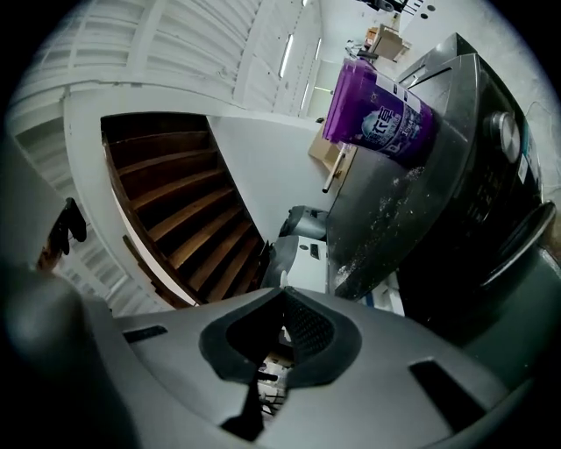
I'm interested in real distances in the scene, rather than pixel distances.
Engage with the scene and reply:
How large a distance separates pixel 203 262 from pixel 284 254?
102.8 cm

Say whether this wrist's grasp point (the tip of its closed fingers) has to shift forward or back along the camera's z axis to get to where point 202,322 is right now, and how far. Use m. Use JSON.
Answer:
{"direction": "back", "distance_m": 0.058}

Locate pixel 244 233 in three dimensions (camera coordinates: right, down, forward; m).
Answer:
(-0.528, 0.148, 1.734)

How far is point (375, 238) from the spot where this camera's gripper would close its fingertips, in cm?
22.8

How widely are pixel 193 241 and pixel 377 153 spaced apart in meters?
1.42

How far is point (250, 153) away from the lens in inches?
59.44

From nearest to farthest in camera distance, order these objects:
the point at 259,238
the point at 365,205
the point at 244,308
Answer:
the point at 244,308, the point at 365,205, the point at 259,238

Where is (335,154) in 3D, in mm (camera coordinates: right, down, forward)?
(493, -648, 1141)

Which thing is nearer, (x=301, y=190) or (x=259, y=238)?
(x=301, y=190)

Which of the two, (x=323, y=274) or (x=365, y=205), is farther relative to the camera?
(x=323, y=274)

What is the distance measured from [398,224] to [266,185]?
1.63m

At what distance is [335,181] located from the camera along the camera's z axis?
1474mm

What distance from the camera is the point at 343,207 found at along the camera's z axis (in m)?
0.50

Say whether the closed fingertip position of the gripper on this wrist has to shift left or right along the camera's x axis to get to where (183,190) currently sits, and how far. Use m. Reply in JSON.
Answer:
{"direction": "left", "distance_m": 0.935}

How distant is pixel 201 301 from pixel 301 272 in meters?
1.04

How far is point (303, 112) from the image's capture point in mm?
4510

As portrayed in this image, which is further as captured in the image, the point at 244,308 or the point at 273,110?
the point at 273,110

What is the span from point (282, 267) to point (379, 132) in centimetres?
58.5

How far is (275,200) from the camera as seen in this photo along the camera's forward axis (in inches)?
69.09

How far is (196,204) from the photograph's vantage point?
1.21 m

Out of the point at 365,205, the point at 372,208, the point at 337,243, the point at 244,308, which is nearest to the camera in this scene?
the point at 244,308

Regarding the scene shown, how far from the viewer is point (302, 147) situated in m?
1.38

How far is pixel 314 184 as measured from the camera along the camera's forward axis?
1551 mm

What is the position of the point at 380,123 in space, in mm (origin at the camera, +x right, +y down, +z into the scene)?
(142, -145, 140)

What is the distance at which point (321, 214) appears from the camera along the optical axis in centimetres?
135.0

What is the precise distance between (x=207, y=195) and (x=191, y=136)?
0.70 metres

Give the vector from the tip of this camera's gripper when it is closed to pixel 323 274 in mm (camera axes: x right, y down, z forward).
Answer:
(190, 190, 473)
